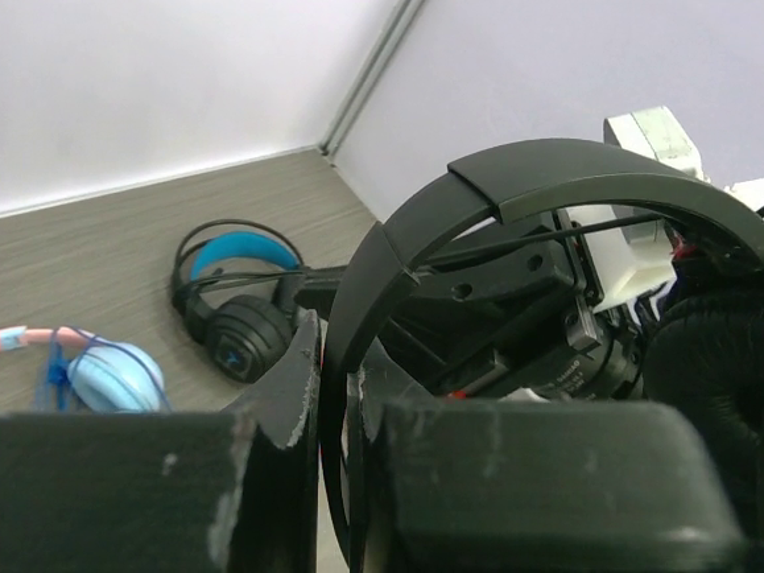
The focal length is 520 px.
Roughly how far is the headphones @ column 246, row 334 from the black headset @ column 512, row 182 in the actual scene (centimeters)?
About 47.3 centimeters, straight-line.
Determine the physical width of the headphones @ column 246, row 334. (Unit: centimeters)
I'd say 14.8 centimeters.
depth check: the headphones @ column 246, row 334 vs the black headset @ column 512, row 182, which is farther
Probably the headphones.
